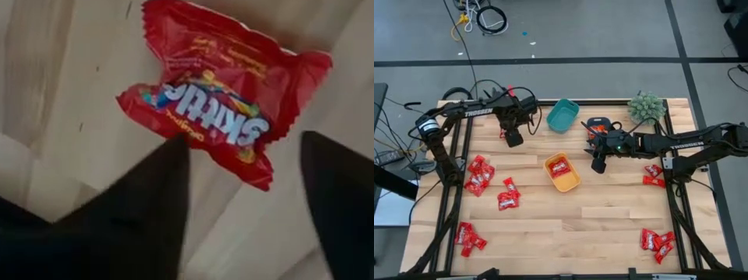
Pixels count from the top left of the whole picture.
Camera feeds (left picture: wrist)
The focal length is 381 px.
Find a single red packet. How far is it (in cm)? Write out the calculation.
Pixel: (220, 93)
Edges: (148, 46), (294, 122)
Span in the image = sqrt((294 - 148)**2 + (122 - 46)**2) = 165 px
Actual span ~ 6.8 cm
Distance = focal length * actual span / span in the image = 381 * 6.8 / 165 = 15.7 cm
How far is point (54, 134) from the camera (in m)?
0.220
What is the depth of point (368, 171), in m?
0.078
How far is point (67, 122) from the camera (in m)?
0.213
